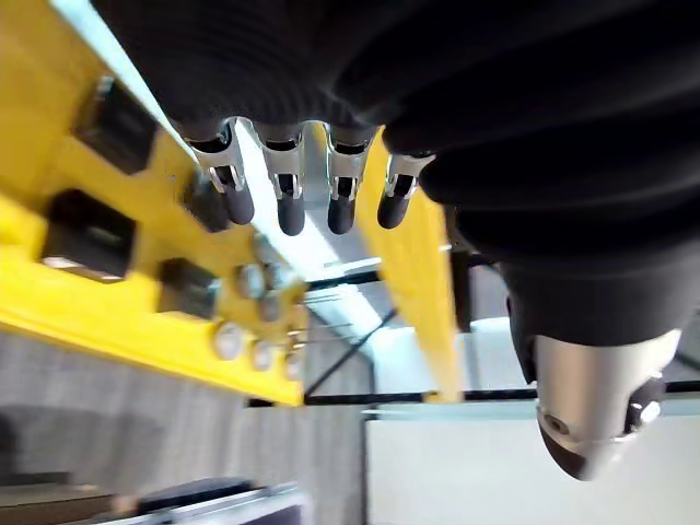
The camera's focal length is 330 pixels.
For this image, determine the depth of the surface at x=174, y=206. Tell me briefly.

The depth of the surface at x=174, y=206 is 65.2 cm.

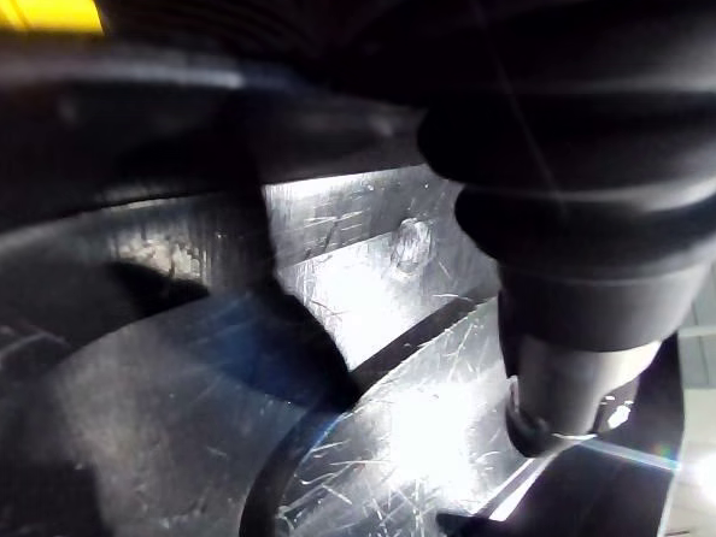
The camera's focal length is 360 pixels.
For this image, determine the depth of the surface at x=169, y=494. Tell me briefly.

The depth of the surface at x=169, y=494 is 9.2 cm.

